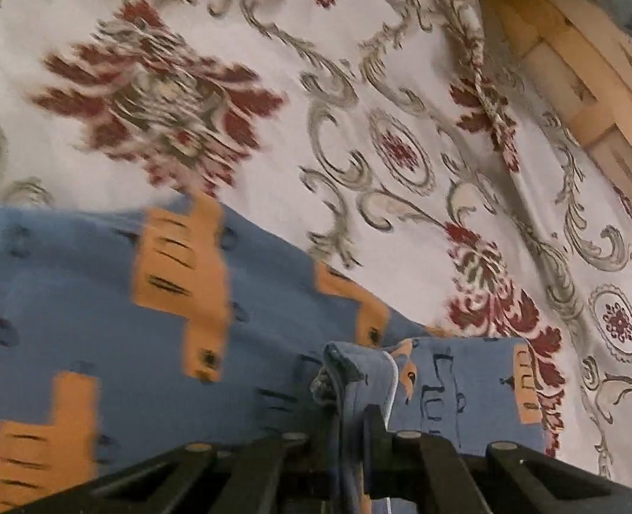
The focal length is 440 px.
(1) From this vantage point, how far off is the surface at 281,110?
A: 14.1 centimetres
B: 29.8 centimetres
C: 6.7 centimetres
D: 62.8 centimetres
Solution: B
(2) I'd like to know the distance between the surface at 442,222 and the surface at 127,221.
A: 23.7 centimetres
B: 63.2 centimetres
C: 14.5 centimetres
D: 38.7 centimetres
Solution: A
(3) What distance separates the surface at 160,402 from the camera?
A: 8.6 centimetres
B: 15.1 centimetres
C: 26.6 centimetres
Solution: B
